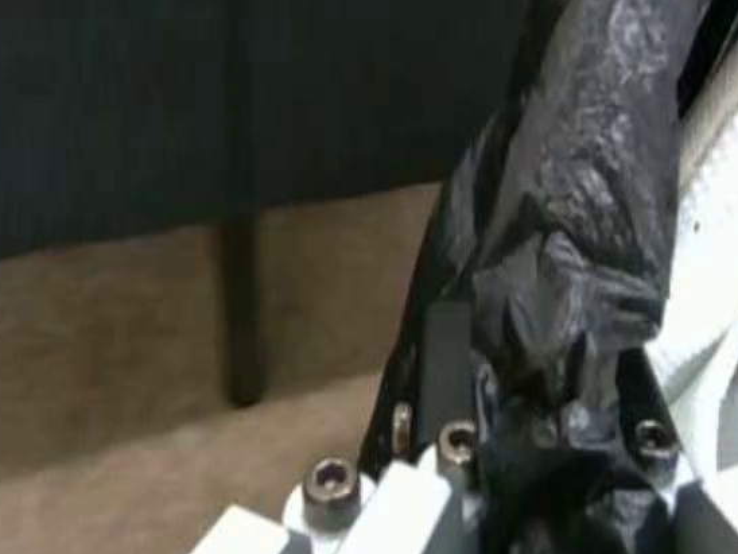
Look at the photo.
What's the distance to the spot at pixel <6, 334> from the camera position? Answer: 19.6 inches
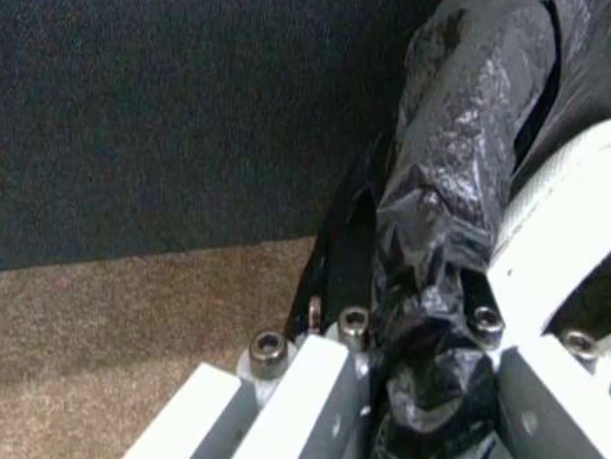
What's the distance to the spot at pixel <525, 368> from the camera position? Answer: 3.2 inches
